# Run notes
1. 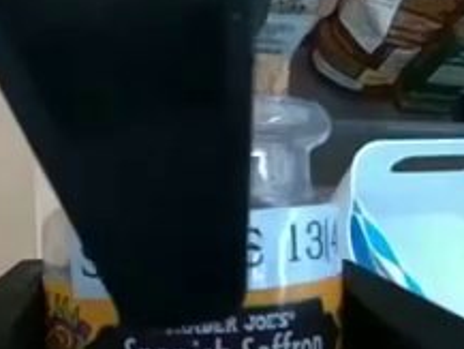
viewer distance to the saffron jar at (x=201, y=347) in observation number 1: 0.081 m
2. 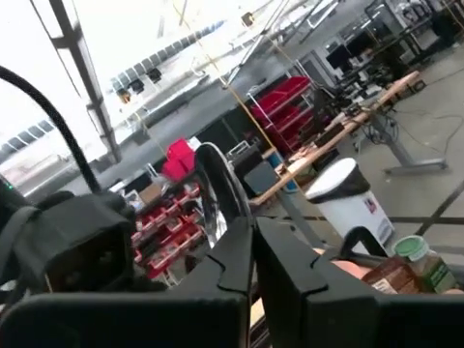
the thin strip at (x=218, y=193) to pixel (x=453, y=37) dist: 6.444 m
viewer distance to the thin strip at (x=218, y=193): 0.113 m
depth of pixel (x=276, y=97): 5.113 m
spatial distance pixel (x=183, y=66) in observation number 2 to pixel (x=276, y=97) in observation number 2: 1.571 m
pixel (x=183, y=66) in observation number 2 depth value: 4.708 m
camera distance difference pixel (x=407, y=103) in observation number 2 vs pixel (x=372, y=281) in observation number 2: 4.379 m
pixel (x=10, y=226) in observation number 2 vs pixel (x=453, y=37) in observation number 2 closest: pixel (x=10, y=226) in observation number 2
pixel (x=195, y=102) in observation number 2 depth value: 4.870 m
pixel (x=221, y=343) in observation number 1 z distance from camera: 0.081 m
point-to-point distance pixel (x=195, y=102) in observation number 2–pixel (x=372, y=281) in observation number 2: 4.686 m
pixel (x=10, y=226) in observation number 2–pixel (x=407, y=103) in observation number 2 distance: 5.504 m
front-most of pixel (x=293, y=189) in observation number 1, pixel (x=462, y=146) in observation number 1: pixel (x=293, y=189) in observation number 1
